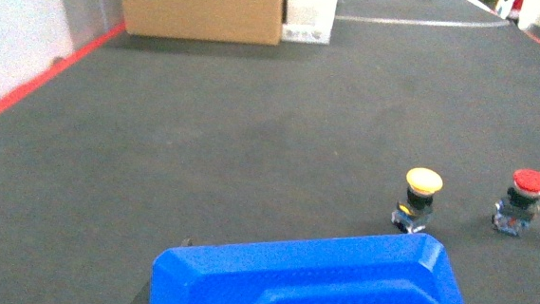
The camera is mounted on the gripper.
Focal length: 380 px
The real width of the yellow button is roughly 3.7 cm.
